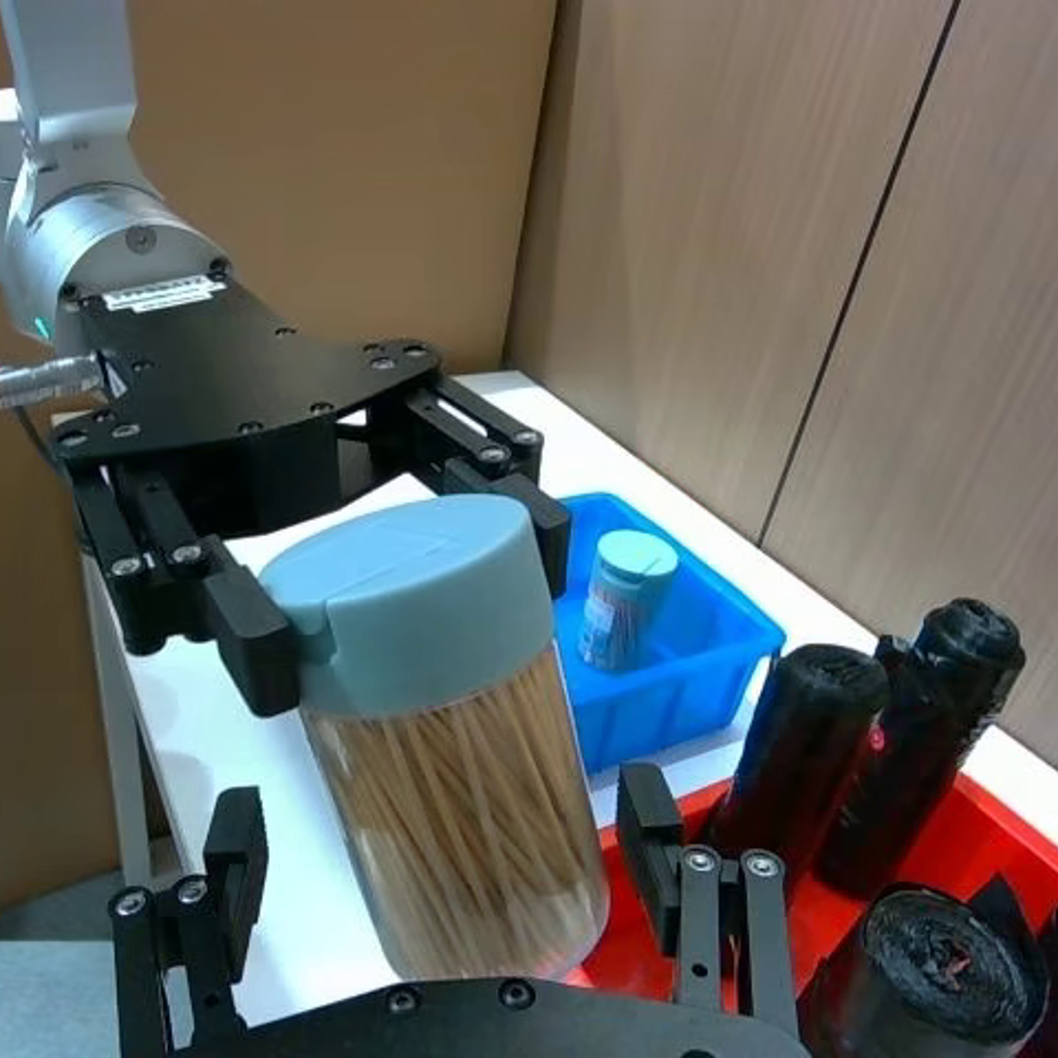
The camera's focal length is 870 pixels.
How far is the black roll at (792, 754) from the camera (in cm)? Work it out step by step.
Actual size: about 3.8 cm
Opposite edges: (748, 734), (846, 779)
Size in pixels = sqrt((846 - 748)^2 + (779 - 734)^2) = 108 px
Distance = focal length * actual size / size in pixels = 870 * 3.8 / 108 = 30.6 cm
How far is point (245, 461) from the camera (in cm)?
18.0
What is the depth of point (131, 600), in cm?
15.1
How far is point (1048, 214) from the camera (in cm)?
47.7
